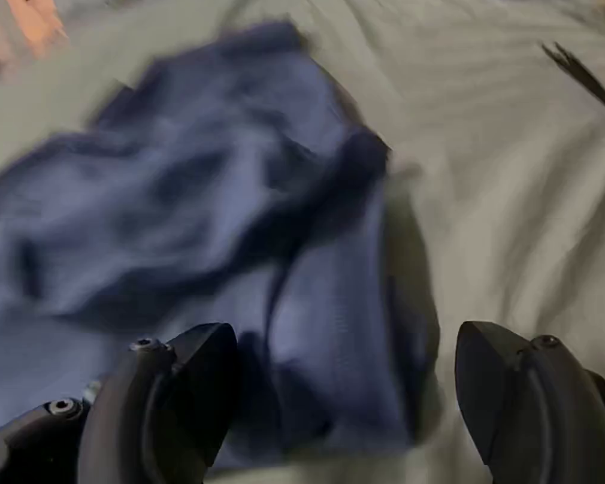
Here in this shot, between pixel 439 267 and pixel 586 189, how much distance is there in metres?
0.091

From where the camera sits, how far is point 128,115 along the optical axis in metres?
0.306

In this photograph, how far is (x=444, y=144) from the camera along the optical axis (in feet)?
0.546

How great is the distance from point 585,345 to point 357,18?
328 millimetres

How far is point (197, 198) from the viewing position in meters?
0.221

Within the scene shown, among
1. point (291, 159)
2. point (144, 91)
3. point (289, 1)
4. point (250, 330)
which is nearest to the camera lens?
point (250, 330)

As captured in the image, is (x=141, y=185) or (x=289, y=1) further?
(x=289, y=1)

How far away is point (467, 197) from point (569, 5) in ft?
1.047

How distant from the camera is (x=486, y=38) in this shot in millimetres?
218

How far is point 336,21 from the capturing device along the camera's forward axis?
0.288 meters

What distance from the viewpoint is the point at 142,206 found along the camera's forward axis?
22.4cm

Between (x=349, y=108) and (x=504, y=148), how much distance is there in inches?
3.90

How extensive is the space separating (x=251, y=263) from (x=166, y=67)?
0.729 ft

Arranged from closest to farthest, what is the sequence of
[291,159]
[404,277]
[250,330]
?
[404,277] < [250,330] < [291,159]

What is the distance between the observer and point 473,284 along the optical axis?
122mm

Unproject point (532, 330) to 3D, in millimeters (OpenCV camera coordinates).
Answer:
(83, 37, 105)

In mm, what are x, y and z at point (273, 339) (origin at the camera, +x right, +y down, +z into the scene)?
(-14, 47, 160)

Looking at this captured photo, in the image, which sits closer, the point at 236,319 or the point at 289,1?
the point at 236,319

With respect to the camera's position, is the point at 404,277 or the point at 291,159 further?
the point at 291,159

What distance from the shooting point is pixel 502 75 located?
0.615 feet

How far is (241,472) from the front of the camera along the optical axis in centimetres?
14.3

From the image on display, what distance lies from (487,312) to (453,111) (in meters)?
0.126

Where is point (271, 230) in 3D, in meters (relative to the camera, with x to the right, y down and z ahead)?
(-0.017, -0.006, 0.191)
